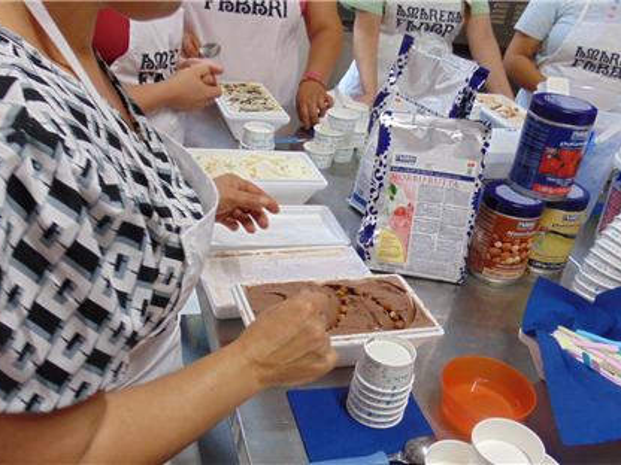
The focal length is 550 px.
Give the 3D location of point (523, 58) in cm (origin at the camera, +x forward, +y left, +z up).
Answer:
(302, -119, 97)

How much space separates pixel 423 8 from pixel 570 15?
838mm

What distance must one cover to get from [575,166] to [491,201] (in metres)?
0.21

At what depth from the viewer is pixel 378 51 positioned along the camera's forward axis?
113 inches

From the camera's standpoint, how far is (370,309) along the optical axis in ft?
3.48

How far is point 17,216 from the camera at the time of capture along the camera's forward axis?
1.77ft

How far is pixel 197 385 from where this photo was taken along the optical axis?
30.3 inches

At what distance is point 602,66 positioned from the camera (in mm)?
2912

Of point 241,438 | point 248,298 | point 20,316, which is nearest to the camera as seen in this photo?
point 20,316

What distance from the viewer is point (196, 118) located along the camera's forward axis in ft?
6.82

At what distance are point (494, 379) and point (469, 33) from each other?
8.03 ft

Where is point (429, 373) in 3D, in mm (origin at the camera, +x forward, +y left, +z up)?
(1052, -229, -272)

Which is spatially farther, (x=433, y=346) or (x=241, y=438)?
(x=433, y=346)

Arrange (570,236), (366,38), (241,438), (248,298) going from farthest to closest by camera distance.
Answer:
(366,38) > (570,236) > (248,298) > (241,438)

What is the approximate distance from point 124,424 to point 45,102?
0.40 m

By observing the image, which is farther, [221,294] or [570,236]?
[570,236]

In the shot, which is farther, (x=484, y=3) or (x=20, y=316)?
(x=484, y=3)

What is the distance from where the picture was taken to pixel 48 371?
588 mm

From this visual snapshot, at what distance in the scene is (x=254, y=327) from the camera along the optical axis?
2.74 feet

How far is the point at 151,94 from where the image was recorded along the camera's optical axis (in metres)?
1.63

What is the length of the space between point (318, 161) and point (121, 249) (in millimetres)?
1213

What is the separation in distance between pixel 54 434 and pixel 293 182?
99cm

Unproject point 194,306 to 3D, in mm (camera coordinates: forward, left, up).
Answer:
(2164, 451, -289)
